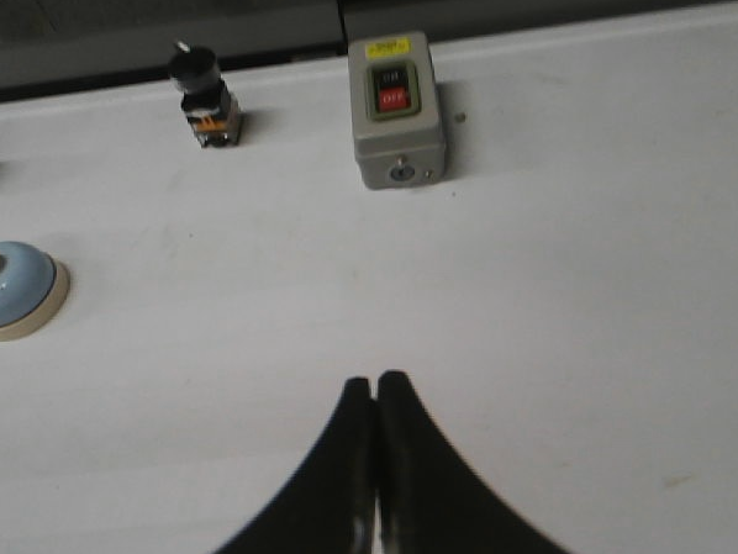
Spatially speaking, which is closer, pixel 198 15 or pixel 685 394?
pixel 685 394

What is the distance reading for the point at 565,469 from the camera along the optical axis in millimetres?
296

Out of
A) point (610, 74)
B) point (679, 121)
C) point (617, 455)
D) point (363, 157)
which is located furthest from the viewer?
point (610, 74)

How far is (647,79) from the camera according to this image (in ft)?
1.46

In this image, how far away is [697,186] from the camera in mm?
382

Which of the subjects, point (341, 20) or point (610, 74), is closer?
point (610, 74)

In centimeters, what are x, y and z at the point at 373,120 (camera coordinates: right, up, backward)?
(0.3, 10.0, -38.5)

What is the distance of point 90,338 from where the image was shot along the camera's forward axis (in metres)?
0.38

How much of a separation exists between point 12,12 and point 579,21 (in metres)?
0.44

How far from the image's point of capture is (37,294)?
0.38 m

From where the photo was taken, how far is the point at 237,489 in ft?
1.03

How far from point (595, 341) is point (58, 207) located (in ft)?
1.25

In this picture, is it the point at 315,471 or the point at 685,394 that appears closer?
the point at 315,471

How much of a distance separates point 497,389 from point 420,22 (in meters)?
0.32

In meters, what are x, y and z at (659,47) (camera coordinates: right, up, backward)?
(0.222, 0.175, -0.462)

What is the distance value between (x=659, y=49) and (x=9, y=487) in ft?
1.70

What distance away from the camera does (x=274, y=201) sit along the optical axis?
42.6 centimetres

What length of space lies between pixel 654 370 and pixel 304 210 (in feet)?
0.78

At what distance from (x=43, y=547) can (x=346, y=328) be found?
189 mm

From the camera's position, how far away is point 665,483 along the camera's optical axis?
28.6 cm

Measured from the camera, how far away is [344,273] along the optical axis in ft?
1.26

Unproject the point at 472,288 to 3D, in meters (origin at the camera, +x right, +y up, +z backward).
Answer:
(0.062, -0.007, -0.364)

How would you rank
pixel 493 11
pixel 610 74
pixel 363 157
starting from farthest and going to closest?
pixel 493 11 → pixel 610 74 → pixel 363 157
